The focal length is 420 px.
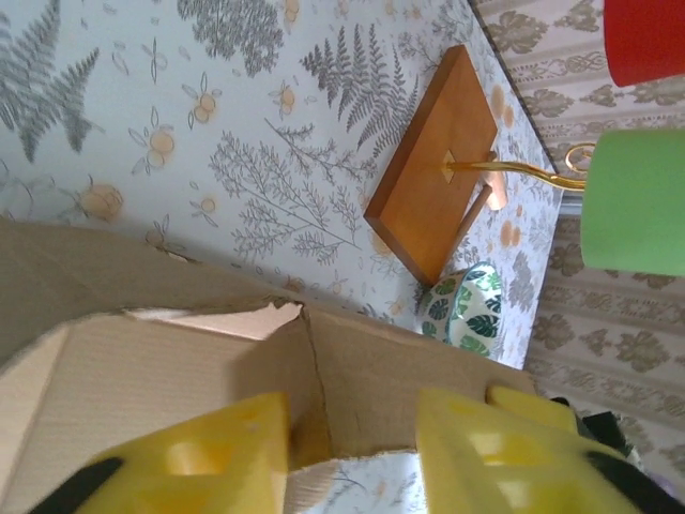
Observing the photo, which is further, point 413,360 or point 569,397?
point 569,397

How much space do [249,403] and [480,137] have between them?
0.44 m

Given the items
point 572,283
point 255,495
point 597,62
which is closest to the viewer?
point 255,495

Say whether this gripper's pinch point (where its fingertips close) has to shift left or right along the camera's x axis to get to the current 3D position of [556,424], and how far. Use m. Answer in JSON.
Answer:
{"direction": "right", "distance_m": 0.081}

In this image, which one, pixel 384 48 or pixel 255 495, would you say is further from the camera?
pixel 384 48

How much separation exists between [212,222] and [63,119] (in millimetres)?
90

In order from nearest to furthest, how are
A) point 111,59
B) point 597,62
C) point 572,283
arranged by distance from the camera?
point 111,59
point 597,62
point 572,283

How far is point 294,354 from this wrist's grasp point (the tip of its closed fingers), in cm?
2.1

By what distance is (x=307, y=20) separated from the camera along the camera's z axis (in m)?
0.29

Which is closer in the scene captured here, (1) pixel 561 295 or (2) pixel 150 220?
(2) pixel 150 220

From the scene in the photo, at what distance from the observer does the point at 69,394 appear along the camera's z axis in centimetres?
21.1

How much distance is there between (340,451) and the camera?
0.09 m

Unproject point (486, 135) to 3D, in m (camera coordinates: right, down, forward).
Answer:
(0.158, -0.138, 0.468)

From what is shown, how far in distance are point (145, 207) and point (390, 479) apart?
14.81 inches

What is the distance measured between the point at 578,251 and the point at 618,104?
318 mm

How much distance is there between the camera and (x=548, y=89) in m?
0.56

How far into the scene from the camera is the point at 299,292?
1.026 feet

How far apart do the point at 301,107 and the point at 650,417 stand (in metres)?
0.70

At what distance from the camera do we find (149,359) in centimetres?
23.8

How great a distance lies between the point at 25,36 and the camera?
0.18 m

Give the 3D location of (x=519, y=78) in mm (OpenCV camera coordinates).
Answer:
(231, -238, 551)

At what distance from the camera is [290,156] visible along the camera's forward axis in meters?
0.29

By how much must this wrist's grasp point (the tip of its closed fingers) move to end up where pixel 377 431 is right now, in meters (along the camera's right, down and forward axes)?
(0.006, 0.008, 0.007)

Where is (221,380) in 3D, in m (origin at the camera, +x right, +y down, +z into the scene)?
(-0.081, 0.080, 0.270)

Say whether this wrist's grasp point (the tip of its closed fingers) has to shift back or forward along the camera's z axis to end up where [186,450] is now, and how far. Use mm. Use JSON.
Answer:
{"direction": "back", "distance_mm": 22}

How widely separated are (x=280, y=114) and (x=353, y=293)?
0.16 meters

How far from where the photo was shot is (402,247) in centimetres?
37.8
